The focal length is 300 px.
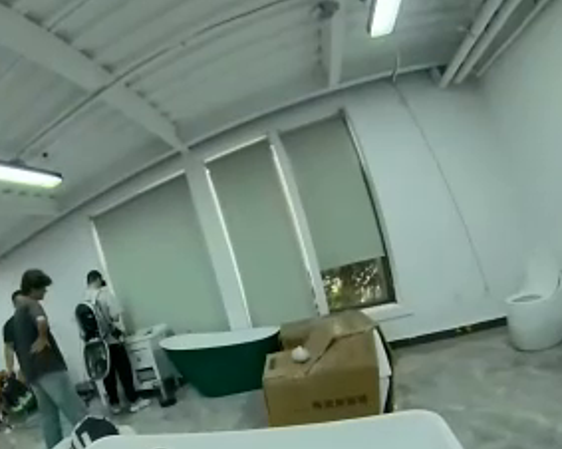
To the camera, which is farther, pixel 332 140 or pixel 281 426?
pixel 332 140

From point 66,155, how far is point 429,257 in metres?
3.742

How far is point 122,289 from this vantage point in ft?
11.310

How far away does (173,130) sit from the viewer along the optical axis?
3085 mm

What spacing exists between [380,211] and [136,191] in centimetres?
275.6

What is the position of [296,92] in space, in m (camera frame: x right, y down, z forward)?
(0.193, -1.283, 3.113)

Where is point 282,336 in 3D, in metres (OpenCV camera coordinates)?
(0.050, 0.938, 2.501)

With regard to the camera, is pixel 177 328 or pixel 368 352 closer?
pixel 368 352

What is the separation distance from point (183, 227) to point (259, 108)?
151.2 centimetres

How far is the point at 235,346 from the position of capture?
8.209 ft

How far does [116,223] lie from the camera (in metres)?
3.557

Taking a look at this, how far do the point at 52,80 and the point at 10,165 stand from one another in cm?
73.1

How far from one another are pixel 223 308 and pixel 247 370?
917mm

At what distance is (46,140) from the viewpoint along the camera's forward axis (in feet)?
7.322

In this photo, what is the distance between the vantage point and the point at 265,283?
3301 millimetres

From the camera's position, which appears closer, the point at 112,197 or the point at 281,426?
the point at 281,426

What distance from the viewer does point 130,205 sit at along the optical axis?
3551 millimetres

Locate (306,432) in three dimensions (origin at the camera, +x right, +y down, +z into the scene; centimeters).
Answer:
(13.3, 68.5, 89.1)

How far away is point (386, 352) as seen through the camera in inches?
69.72

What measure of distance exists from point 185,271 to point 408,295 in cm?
242.2

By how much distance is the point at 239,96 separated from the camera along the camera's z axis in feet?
10.173
